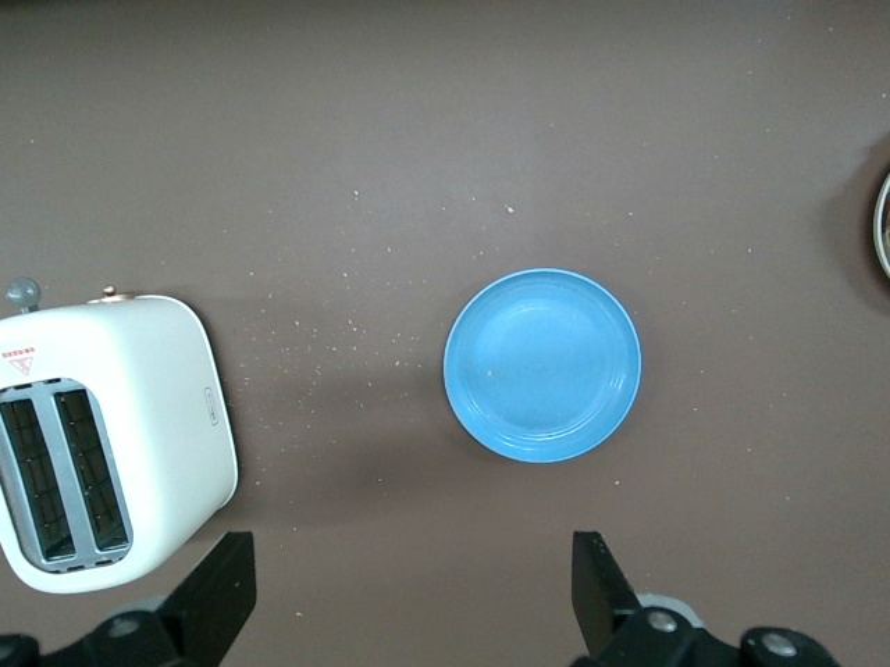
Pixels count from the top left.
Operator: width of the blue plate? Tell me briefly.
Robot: Best guess: 0.20 m.
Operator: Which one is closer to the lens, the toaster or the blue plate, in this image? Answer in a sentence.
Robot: The toaster is closer to the camera.
